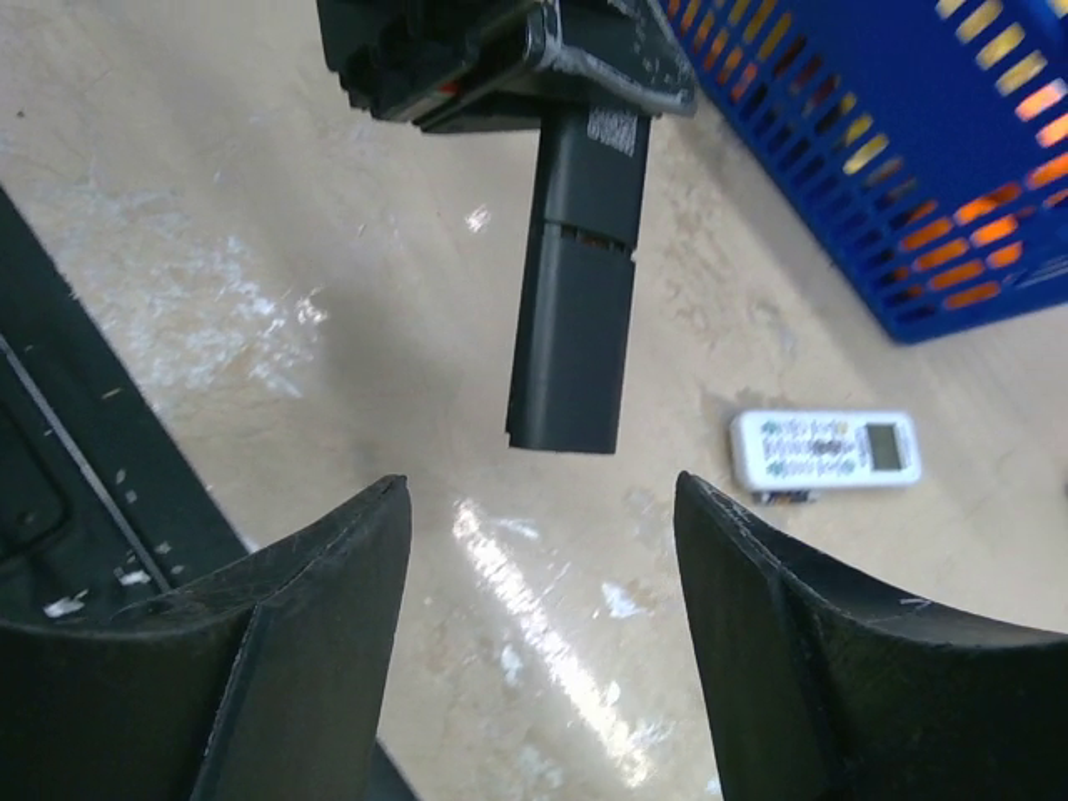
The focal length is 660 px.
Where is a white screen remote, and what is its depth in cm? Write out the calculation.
Pixel: (788, 451)
Endpoints: (826, 411), (826, 488)
Apparent size = 488 - 411 = 77 px
True size ~ 4.9 cm
Distance = focal length * true size / apparent size = 660 * 4.9 / 77 = 42.0 cm
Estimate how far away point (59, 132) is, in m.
0.342
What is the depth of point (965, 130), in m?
0.342
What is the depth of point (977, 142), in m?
0.341
